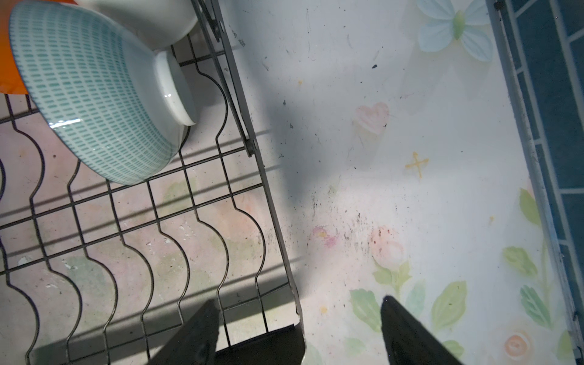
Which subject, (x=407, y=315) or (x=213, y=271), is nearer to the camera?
(x=407, y=315)

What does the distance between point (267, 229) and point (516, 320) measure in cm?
27.5

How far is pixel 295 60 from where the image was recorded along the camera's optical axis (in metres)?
0.228

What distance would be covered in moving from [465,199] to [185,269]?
30.3cm

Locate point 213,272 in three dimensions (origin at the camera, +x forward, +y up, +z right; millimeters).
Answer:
(209, -79, -83)

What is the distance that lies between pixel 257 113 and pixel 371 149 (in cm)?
12.9

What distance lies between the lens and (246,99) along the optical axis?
224 mm

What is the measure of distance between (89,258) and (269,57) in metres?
0.271

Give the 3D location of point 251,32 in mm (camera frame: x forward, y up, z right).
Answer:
(229, 164, -49)

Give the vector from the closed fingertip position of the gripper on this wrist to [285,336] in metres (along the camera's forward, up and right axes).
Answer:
(0.096, -0.078, -0.009)

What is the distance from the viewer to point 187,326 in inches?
2.96

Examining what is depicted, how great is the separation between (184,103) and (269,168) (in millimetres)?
96

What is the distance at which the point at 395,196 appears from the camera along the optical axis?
0.724 feet

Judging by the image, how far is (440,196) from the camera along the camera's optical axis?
0.221 metres

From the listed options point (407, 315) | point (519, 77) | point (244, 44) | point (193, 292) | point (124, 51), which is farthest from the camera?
point (519, 77)

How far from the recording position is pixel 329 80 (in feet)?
0.746

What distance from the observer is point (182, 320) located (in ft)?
0.671

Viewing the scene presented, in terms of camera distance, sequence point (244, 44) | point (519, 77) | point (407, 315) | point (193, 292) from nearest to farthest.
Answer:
1. point (407, 315)
2. point (193, 292)
3. point (244, 44)
4. point (519, 77)

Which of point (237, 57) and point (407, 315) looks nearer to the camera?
point (407, 315)

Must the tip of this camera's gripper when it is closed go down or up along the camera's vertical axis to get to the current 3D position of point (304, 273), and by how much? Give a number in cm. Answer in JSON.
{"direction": "down", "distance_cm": 3.1}

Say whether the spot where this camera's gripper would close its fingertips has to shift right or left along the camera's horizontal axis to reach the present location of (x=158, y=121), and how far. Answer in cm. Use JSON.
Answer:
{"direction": "left", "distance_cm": 9.5}

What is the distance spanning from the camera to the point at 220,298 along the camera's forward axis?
0.208 meters

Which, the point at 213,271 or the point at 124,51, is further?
the point at 213,271

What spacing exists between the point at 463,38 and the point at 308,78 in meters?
0.181

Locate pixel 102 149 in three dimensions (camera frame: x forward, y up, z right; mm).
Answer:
(126, 23, -118)

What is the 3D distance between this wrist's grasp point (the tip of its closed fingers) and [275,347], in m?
0.121

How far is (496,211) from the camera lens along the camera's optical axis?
22.1cm
